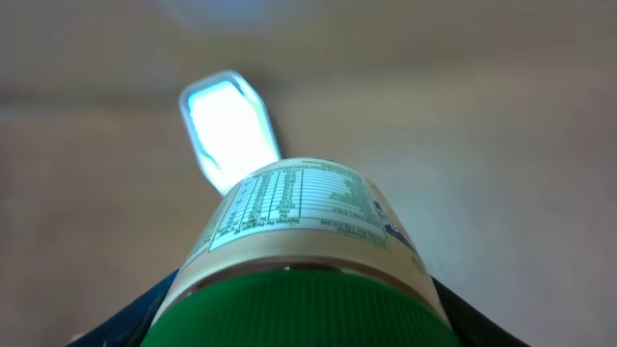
If a printer prints this photo starting from its top edge, which of the jar at 299,217 or the white scanner at 228,121 gets printed first?
the white scanner
Ranking the objects by how close they appear to the image's bottom edge, closest first, does the white scanner at 228,121 rank above the jar at 299,217?
no
